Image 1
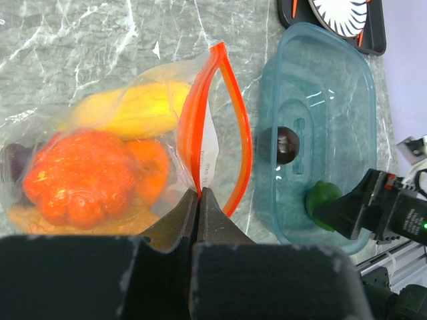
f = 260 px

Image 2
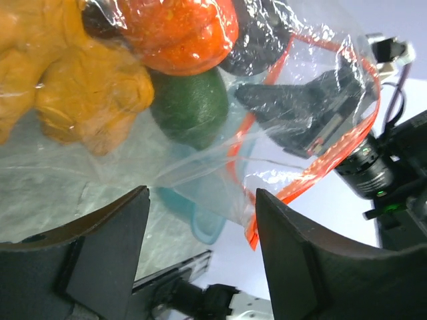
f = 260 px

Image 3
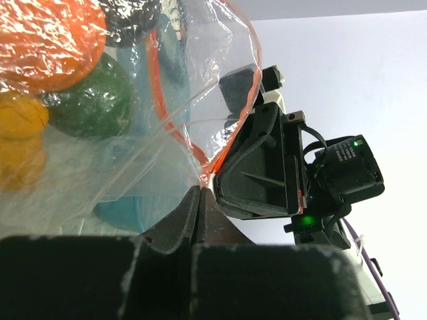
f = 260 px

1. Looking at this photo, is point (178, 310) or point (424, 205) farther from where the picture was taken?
I think point (424, 205).
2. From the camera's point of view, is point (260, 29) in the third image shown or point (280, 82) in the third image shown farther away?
Point (260, 29) in the third image shown is the more distant one.
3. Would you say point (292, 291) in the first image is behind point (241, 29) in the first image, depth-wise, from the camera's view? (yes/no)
No
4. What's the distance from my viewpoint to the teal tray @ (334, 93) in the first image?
The teal tray @ (334, 93) in the first image sits about 0.55 m away.
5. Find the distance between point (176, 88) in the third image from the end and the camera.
0.25 m.
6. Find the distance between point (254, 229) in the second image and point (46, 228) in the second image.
Just about 0.19 m.
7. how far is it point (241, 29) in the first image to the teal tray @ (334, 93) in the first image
It comes to 0.25 m.
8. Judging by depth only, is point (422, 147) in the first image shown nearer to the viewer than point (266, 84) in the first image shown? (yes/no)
Yes
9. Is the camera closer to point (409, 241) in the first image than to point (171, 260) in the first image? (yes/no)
No
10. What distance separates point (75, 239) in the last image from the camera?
Maybe 0.03 m.
